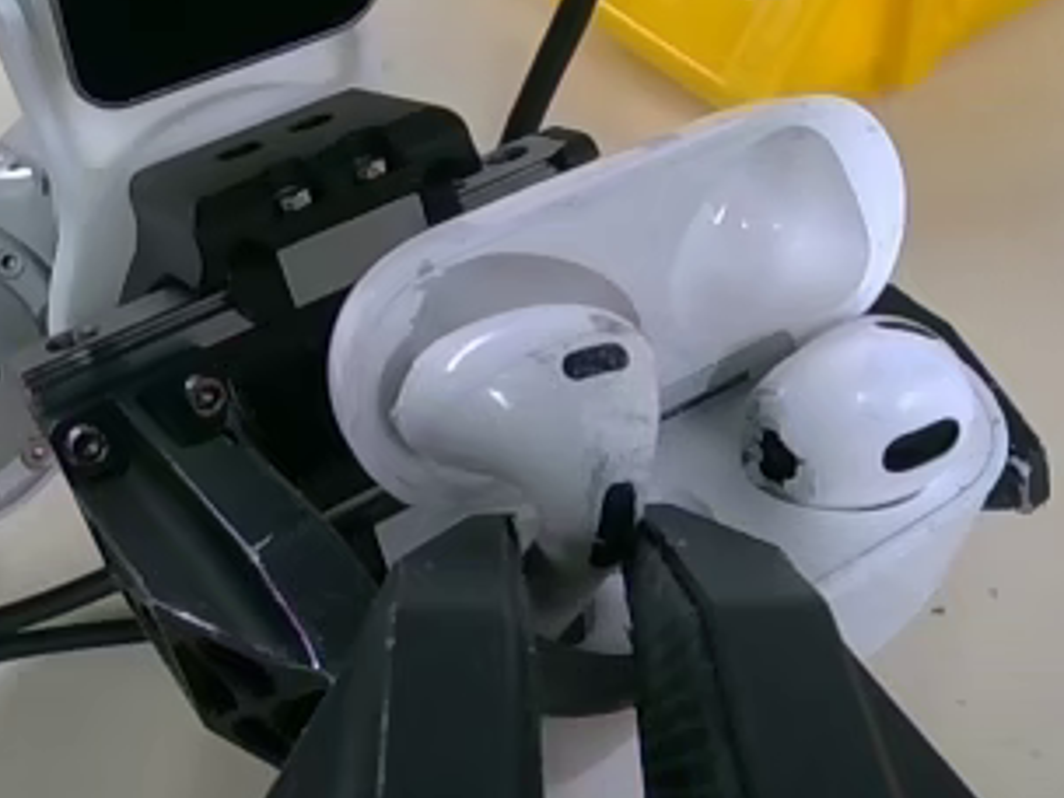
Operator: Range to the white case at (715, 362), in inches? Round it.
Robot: Maybe 5 inches.
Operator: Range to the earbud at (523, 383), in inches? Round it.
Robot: Maybe 4 inches.
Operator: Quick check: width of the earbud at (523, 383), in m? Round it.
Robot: Roughly 0.02 meters.
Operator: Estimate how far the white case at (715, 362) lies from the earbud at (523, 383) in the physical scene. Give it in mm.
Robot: They're about 25 millimeters apart.
